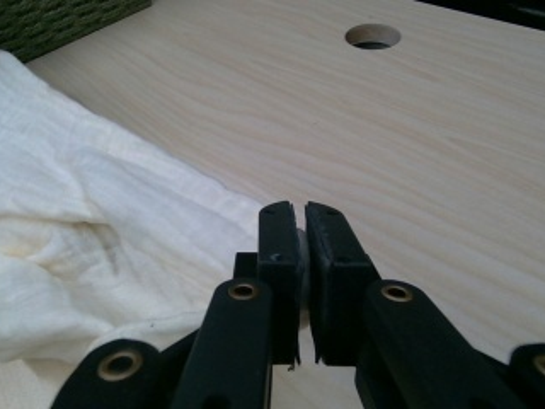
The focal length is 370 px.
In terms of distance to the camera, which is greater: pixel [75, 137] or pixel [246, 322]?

pixel [75, 137]

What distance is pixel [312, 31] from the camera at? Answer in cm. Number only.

35.0

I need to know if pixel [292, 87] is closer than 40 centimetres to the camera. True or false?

true

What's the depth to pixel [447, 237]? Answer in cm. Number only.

19.8

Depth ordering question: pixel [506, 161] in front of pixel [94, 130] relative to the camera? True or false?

false

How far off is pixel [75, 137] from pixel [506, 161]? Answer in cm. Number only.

25.1

